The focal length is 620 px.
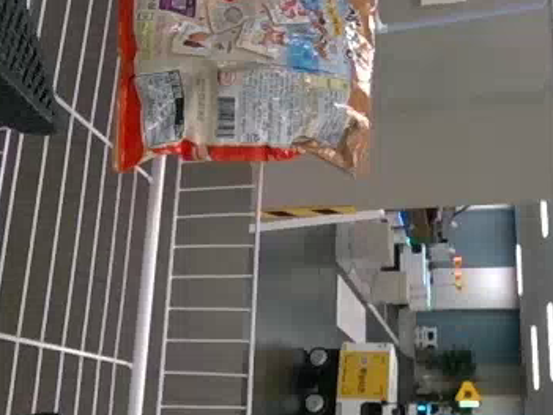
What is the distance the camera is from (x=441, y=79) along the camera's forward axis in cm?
168.2

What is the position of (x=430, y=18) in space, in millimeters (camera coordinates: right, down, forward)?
(413, -503, 1699)

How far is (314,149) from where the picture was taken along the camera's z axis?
51.3 cm

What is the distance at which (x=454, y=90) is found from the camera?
1672 mm

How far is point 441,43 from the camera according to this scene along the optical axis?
168.2 centimetres

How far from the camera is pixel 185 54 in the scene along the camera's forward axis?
19.30 inches

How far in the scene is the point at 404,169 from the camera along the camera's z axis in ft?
6.571

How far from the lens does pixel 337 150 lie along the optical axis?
0.514 metres

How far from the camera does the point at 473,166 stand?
1.958m

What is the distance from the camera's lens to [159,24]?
1.655ft

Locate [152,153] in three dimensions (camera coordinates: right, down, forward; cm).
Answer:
(-9.7, -4.1, 49.5)
